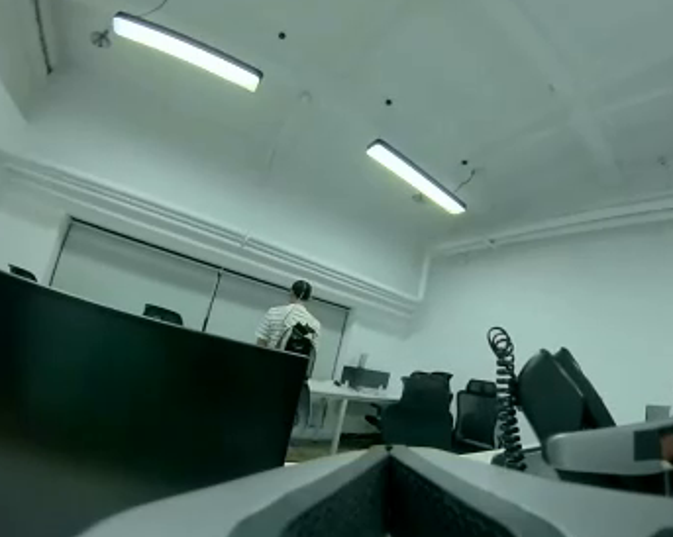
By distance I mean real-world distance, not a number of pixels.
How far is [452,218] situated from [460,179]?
0.85 meters

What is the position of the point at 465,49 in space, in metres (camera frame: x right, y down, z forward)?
(0.927, -1.718, 1.895)

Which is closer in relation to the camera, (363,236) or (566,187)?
(566,187)

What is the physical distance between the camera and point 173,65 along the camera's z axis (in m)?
2.65

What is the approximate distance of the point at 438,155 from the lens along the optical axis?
308.0 centimetres

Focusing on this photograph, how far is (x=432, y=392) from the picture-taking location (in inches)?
58.13

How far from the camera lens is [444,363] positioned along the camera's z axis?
3.57 meters

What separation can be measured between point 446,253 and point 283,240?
86.73 inches

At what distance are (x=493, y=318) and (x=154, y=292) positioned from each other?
12.958 ft

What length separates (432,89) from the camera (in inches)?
92.57

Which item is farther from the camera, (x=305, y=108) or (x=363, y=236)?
(x=363, y=236)

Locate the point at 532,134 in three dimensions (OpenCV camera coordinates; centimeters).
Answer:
(180.1, -133.0, 233.7)

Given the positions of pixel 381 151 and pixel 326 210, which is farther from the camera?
pixel 326 210

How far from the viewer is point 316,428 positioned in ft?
12.01

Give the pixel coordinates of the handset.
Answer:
(566, 389)

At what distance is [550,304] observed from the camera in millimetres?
2651

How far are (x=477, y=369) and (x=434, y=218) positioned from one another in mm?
2265

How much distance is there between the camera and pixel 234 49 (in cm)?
241.8
